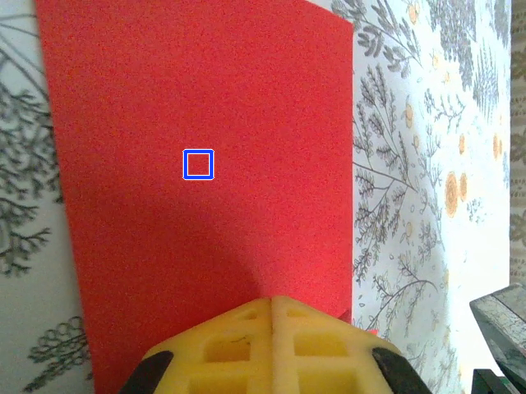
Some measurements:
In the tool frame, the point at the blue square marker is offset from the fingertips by 1.8 centimetres left, 4.5 centimetres up and 0.3 centimetres forward.
